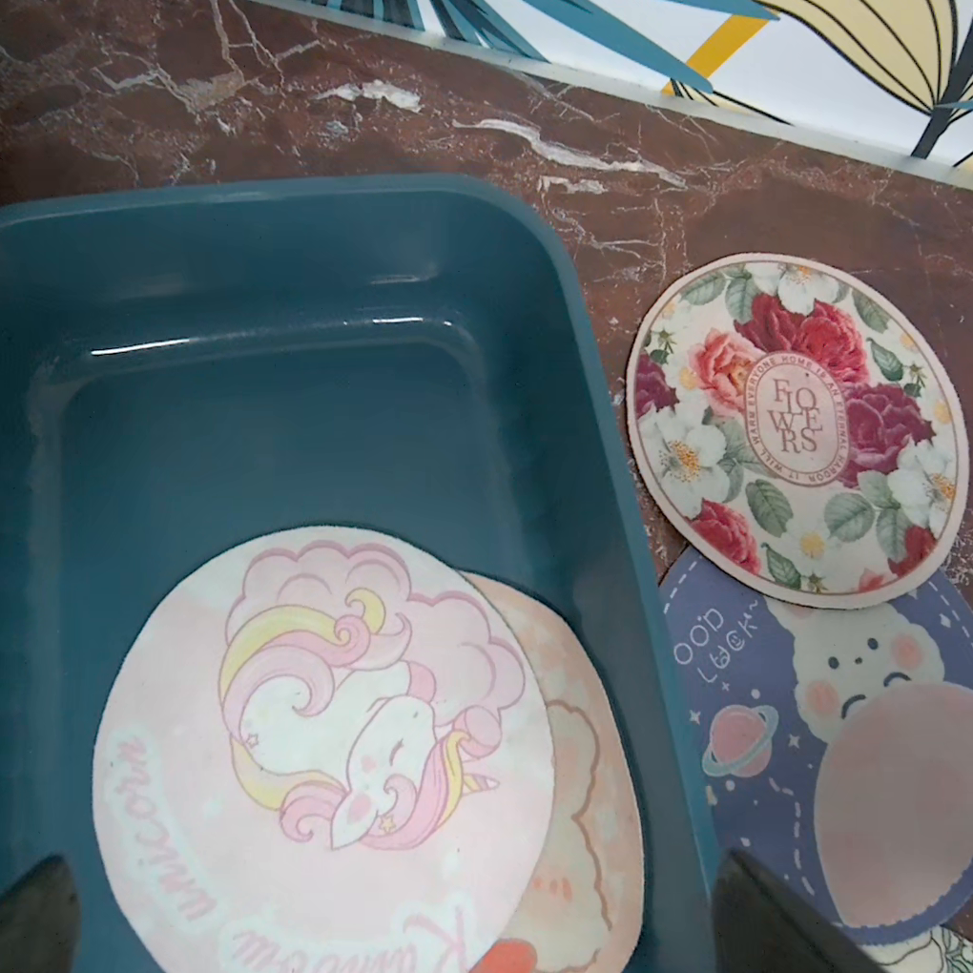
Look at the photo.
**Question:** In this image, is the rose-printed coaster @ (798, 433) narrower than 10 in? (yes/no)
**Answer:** Yes

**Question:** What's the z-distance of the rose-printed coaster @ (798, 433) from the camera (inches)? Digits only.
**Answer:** 12.6

